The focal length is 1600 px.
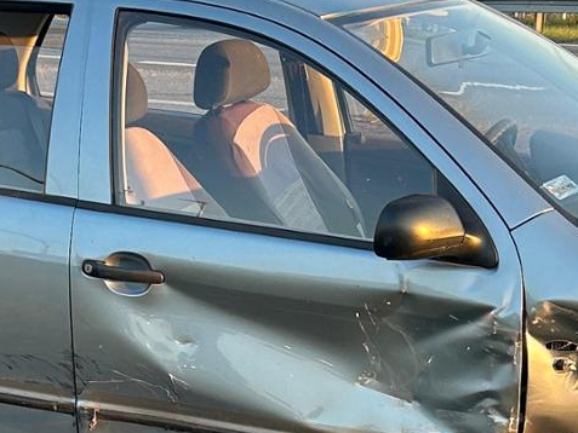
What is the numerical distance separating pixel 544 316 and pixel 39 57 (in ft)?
5.01

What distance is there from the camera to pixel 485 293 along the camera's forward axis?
11.4ft

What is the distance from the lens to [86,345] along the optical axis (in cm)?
386

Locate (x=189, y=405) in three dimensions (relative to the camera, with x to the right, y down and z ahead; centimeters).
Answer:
(-24, 45, 379)

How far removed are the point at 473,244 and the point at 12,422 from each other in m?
1.30

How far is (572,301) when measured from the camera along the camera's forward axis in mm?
3435

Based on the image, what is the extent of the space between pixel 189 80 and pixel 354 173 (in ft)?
2.02

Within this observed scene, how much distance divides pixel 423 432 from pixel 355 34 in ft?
3.31

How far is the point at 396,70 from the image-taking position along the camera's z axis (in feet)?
12.6

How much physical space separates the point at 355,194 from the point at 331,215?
9 cm

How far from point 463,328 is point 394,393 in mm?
227

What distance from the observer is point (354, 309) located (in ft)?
11.8

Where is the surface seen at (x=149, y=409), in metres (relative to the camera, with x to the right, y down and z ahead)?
(-0.34, 0.47, 3.84)

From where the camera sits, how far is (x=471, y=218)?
357 centimetres

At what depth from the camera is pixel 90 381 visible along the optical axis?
12.8 feet

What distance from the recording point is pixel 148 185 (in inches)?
154

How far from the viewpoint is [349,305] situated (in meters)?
3.59

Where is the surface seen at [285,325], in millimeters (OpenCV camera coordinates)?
(-9, 252, 3671)
